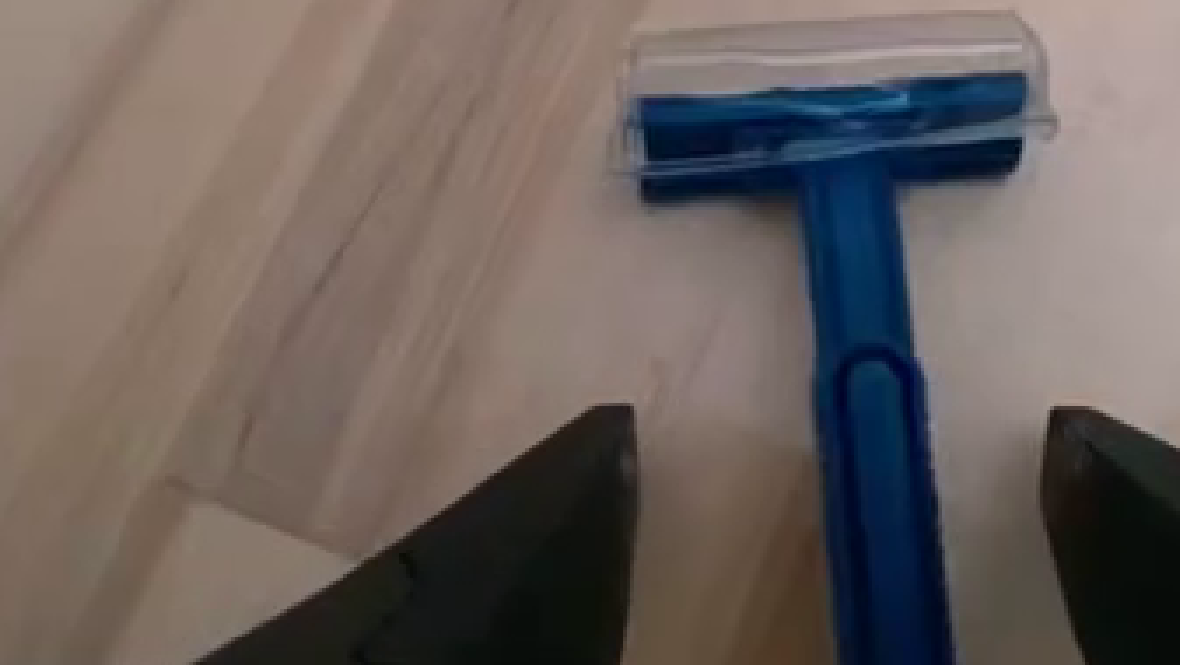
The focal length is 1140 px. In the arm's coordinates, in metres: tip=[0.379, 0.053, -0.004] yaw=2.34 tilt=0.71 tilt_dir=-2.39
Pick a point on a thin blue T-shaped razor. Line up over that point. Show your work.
Thin blue T-shaped razor: at (824, 113)
Going straight down, the gripper lands at: (849, 466)
Gap right in the picture ≈ -0.003 m
Gap up in the picture ≈ 0.033 m
Picture right, in the arm's axes = (cos(yaw), sin(yaw)) = (cos(2.34), sin(2.34)) = (-0.696, 0.718)
Picture up, in the arm's axes = (-sin(yaw), cos(yaw)) = (-0.718, -0.696)
Move = gap right × picture right + gap up × picture up = -0.003 × (-0.696, 0.718) + 0.033 × (-0.718, -0.696) = (-0.022, -0.025) m
New position = tip + move = (0.379, 0.053) + (-0.022, -0.025) = (0.357, 0.028) m
Distance to move = √((-0.022)² + (-0.025)²) = 0.033 m
Lined up to begin with (within 0.02 m)? 0.033 ≥ 0.02, so no
